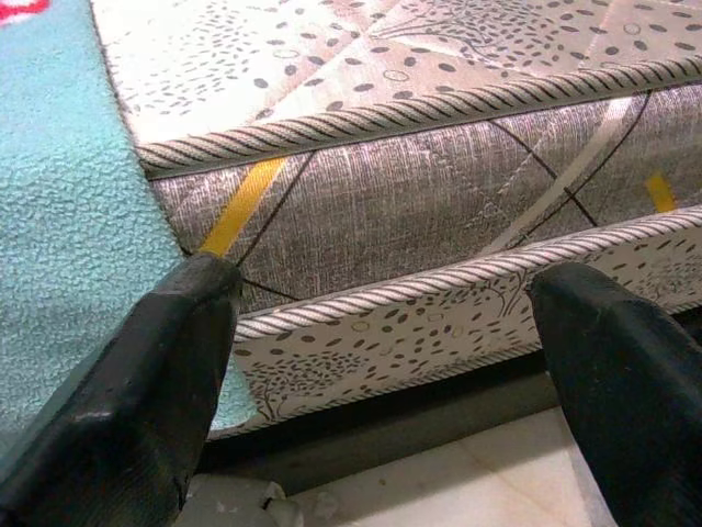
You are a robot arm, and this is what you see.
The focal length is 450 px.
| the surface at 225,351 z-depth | 9.1 cm |
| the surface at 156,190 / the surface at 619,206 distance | 20.5 cm |
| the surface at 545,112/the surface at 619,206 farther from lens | the surface at 619,206 |
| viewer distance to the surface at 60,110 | 15.7 cm |
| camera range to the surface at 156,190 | 15.1 cm |
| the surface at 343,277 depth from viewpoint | 18.6 cm |
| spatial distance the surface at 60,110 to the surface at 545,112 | 18.5 cm |
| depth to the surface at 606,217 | 21.5 cm |
